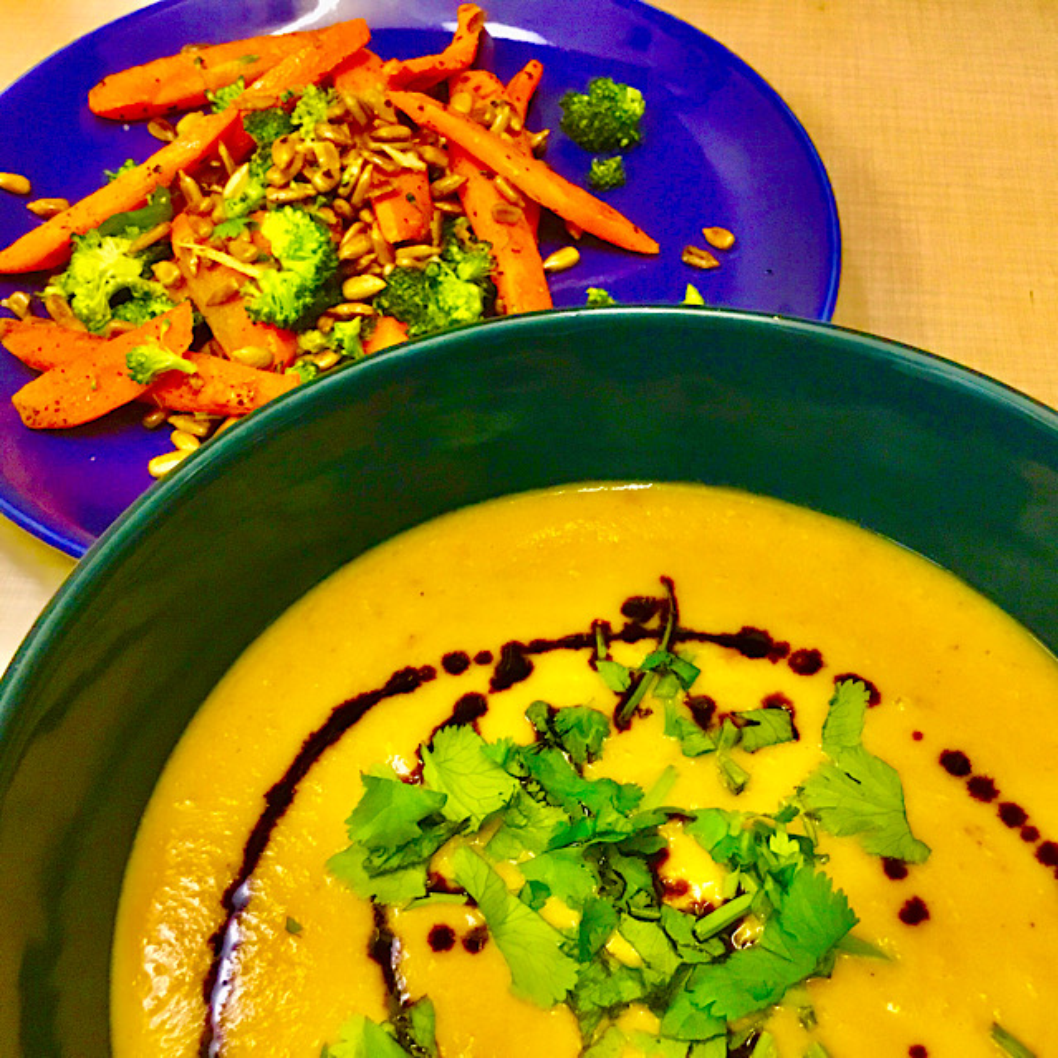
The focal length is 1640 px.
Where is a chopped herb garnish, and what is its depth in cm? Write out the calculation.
Location: (858, 785)
Edges: (835, 691), (884, 855)
Apparent span = √((884 − 835)² + (855 − 691)²) = 171 px
Physical span ≈ 3.2 cm
Distance from the camera = focal length × physical span / apparent span = 1640 × 3.2 / 171 = 30.7 cm
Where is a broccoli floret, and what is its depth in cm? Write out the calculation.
Location: (108, 282)
Edges: (68, 265), (169, 308)
Apparent span = √((169 − 68)² + (308 − 265)²) = 110 px
Physical span ≈ 2.9 cm
Distance from the camera = focal length × physical span / apparent span = 1640 × 2.9 / 110 = 43.2 cm
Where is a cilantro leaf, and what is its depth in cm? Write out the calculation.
Location: (770, 956)
Edges: (666, 1033), (843, 894)
Apparent span = √((843 − 666)² + (1033 − 894)²) = 225 px
Physical span ≈ 3.9 cm
Distance from the camera = focal length × physical span / apparent span = 1640 × 3.9 / 225 = 28.4 cm
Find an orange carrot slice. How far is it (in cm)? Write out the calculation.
Location: (525, 174)
Edges: (389, 91), (658, 250)
Apparent span = √((658 − 389)² + (250 − 91)²) = 312 px
Physical span ≈ 8.3 cm
Distance from the camera = focal length × physical span / apparent span = 1640 × 8.3 / 312 = 43.6 cm
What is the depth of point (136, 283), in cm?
43.3
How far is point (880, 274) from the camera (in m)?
0.449
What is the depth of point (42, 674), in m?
0.268
